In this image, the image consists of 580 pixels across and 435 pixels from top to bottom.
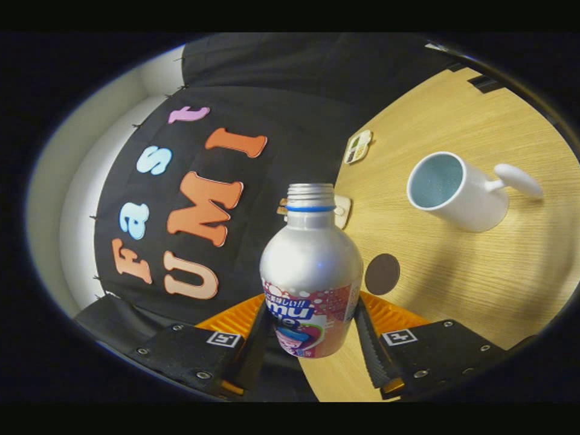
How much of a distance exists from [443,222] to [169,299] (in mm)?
1102

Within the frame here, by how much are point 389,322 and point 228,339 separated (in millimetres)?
85

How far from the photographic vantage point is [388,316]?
0.300 ft

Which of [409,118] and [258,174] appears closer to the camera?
[409,118]

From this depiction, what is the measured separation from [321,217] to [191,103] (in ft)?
3.550

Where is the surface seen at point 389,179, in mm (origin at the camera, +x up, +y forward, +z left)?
(90, 360, -200)

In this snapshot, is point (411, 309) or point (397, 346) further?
point (411, 309)

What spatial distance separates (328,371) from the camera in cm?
30.4

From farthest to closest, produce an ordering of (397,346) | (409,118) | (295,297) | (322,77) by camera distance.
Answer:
(322,77)
(409,118)
(295,297)
(397,346)

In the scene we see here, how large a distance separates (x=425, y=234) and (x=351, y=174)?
383 millimetres

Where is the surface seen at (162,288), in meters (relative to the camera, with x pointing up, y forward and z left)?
(-0.391, 0.778, 0.647)

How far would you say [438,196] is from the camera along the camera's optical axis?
0.177 metres

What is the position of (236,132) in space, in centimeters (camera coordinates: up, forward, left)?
(44.0, 79.3, 24.6)

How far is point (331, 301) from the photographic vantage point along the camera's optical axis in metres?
0.097

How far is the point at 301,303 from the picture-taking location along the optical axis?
97 mm

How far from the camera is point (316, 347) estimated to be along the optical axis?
0.107 metres

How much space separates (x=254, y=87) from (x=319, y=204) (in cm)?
102.8

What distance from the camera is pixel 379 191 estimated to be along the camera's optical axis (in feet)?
1.281

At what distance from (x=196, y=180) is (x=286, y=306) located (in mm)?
835

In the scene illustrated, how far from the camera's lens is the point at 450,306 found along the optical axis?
148 mm

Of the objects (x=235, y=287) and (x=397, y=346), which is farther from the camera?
(x=235, y=287)

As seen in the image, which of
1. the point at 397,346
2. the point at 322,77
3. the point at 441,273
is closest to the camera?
the point at 397,346

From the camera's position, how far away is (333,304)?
0.319ft
